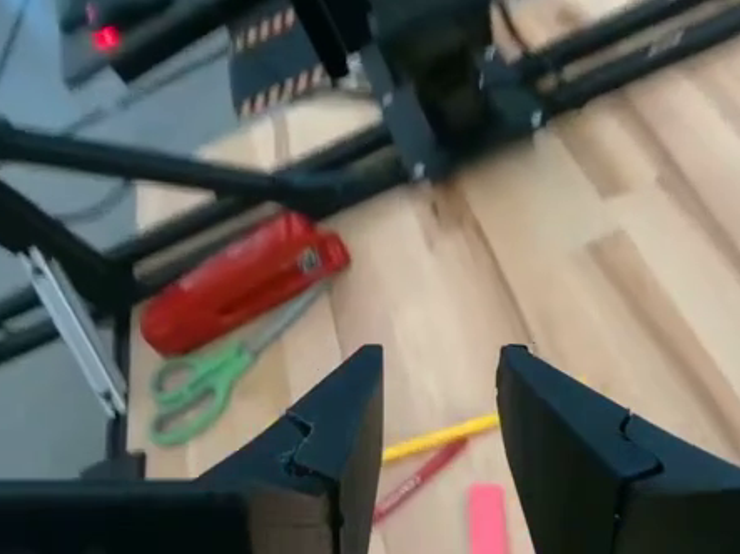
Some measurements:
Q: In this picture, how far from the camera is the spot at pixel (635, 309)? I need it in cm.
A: 35.6
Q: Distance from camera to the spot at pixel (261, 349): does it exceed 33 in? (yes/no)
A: no
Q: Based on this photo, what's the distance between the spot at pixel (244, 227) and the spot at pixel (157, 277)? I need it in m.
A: 0.095
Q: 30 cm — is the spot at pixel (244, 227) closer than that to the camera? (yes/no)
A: no
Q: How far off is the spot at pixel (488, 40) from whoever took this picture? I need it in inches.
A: 16.2
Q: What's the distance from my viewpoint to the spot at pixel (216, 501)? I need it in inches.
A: 1.4
